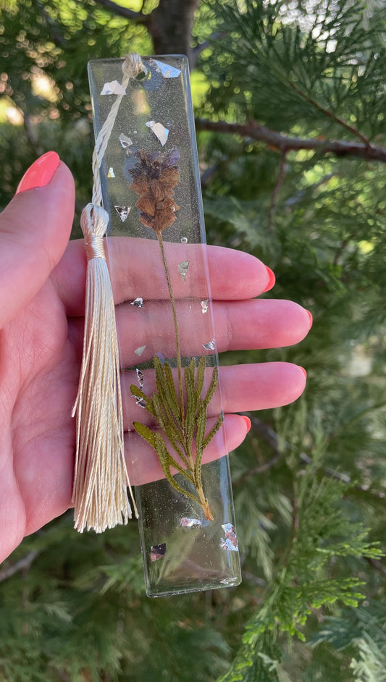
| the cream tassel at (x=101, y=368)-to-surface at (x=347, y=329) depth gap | 3.9 cm |
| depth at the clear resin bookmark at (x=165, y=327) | 22.0 cm |
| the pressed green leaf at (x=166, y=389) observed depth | 21.4 cm |
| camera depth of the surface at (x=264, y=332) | 22.7 cm |
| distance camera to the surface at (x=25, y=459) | 20.8 cm |
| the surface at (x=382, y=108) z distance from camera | 20.7 cm |
